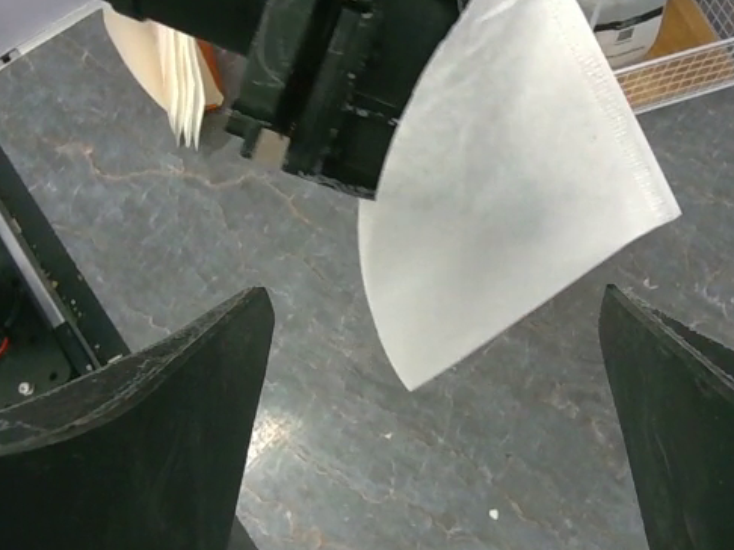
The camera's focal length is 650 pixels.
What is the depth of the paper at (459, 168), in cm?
20.1
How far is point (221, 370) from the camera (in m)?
0.115
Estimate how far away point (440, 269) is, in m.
0.210
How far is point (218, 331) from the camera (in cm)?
11.6
